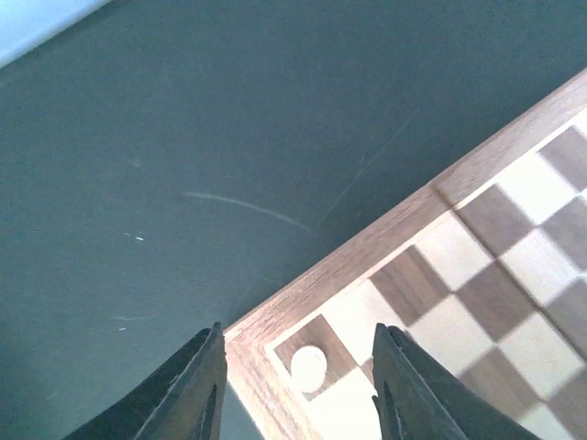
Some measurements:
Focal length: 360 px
**Estimate how far point (78,225) lies from point (136,208) in the physical scene. Answer in millimetres. Answer in JSON.**
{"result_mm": 38}

**I need the actual distance from point (358,181) to point (392,385), not the on-screen one. Answer in millimetres. Answer in JSON.**
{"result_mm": 157}

**what is distance of point (392,385) to the camera
Answer in millimetres. Answer in JSON.**
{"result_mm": 79}

**Give the range difference of point (78,225) relative to point (134,408). Answer in millimetres. Answer in JSON.**
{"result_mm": 170}

**Tell me the distance from the camera to point (204,130). Answer in millimetres. Answer in JSON.**
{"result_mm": 238}

**Distance of point (254,82) from camera < 400 millimeters? Answer in JSON.**
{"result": true}

